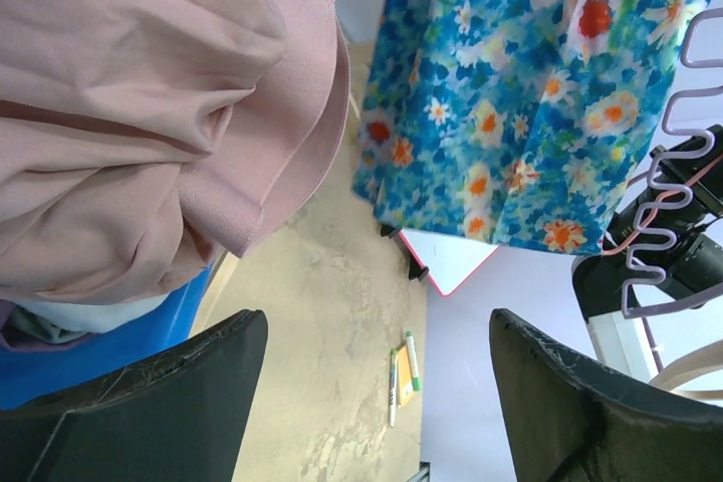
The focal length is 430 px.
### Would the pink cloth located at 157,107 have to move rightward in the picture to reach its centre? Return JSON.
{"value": "yes"}

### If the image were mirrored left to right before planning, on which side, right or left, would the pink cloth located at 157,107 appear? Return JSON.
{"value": "right"}

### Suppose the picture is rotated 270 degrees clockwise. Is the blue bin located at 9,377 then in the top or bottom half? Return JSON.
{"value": "bottom"}

